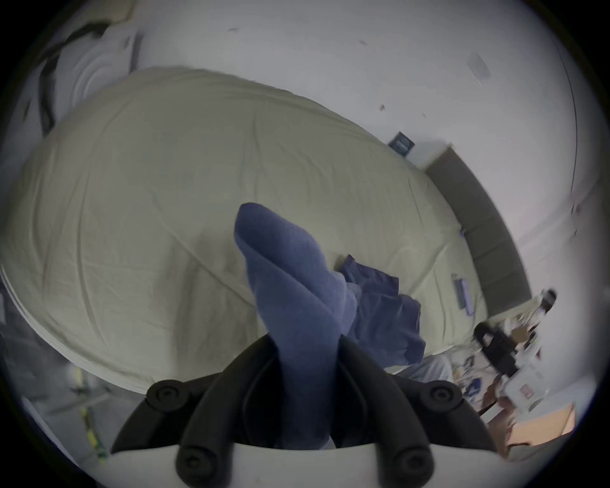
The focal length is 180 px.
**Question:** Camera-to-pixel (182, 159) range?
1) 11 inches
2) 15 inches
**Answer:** 1) 11 inches

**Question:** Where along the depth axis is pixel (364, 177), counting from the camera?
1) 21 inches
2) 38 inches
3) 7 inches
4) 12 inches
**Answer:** 1) 21 inches

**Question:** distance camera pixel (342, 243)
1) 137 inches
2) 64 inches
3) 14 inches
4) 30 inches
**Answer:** 3) 14 inches

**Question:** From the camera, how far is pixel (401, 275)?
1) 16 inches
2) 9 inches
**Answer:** 1) 16 inches

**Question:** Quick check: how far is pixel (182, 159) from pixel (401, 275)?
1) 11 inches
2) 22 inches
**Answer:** 2) 22 inches

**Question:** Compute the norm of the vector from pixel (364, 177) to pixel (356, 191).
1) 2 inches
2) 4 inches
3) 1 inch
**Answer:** 2) 4 inches

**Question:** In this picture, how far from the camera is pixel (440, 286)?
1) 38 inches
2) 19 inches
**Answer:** 2) 19 inches

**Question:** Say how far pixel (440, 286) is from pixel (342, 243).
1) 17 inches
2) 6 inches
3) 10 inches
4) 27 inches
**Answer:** 1) 17 inches

